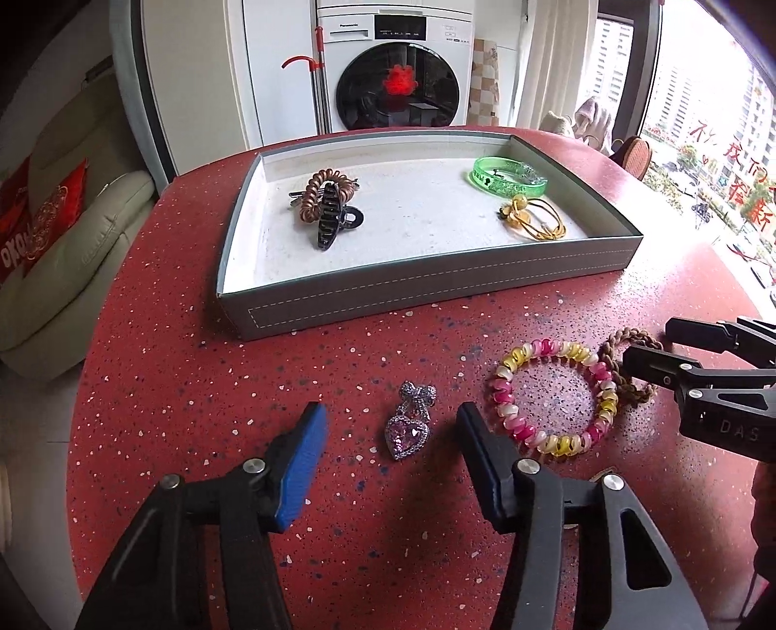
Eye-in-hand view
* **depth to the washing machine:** 83.5cm
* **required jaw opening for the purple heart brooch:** 1.6cm
